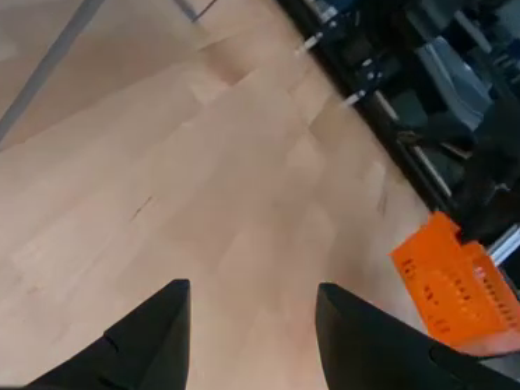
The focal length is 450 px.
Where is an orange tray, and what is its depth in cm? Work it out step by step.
Pixel: (475, 319)
Edge pixels: (424, 320), (500, 273)
Apparent size = sqrt((500 - 424)^2 + (320 - 273)^2) = 89 px
Physical size: about 8.4 cm
Distance from the camera = focal length * physical size / apparent size = 450 * 8.4 / 89 = 42.5 cm
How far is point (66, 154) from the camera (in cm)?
27.1
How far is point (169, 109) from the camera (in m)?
0.36
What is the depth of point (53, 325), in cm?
21.9
